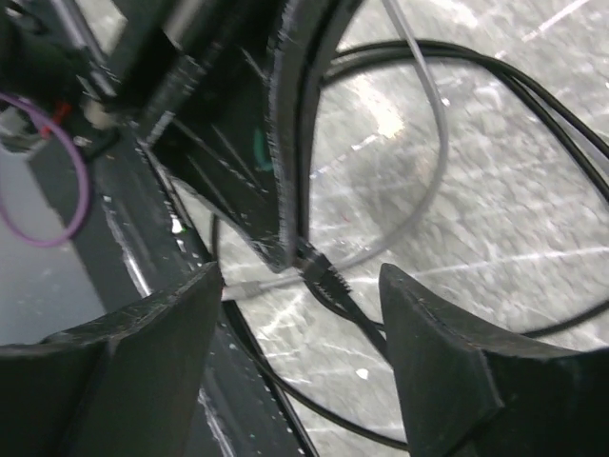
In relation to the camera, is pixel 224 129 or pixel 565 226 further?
pixel 565 226

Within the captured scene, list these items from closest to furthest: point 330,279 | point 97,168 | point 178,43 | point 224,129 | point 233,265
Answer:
point 178,43
point 224,129
point 330,279
point 233,265
point 97,168

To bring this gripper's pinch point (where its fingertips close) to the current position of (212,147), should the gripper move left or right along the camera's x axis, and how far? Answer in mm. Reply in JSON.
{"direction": "left", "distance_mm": 36}

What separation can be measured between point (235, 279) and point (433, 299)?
27.6 cm

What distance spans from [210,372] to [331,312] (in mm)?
132

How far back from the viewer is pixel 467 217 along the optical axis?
31.0cm

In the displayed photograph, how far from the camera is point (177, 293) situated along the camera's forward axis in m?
0.107

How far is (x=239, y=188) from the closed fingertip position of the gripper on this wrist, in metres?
0.045

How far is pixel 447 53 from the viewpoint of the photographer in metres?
0.314

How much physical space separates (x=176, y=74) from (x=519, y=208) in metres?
0.278

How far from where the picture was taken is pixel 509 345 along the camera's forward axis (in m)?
0.071

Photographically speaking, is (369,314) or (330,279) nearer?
(330,279)

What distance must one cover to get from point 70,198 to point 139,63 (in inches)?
13.23

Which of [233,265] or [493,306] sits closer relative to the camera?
[493,306]

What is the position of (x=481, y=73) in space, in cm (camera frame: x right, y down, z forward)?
(14.3, -12.8, 31.1)

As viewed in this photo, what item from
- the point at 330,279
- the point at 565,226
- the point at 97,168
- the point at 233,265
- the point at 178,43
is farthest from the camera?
the point at 97,168

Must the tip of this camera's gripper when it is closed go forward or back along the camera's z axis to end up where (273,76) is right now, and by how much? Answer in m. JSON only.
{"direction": "back", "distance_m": 0.027}

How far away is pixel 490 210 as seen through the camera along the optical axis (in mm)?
306

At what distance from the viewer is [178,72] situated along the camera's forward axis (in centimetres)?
13.1

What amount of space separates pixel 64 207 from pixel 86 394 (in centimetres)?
41.2

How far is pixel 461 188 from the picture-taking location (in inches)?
12.29

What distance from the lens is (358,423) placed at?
32.4 cm

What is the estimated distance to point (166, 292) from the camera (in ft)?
0.356

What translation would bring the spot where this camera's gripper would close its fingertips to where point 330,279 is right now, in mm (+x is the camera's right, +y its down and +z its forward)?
(14, 6, 22)

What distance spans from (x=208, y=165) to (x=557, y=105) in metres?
0.278

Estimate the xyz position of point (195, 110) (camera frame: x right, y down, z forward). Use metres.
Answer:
(-0.045, -0.045, 0.144)

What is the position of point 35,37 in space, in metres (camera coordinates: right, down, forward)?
(-0.269, -0.184, 0.361)
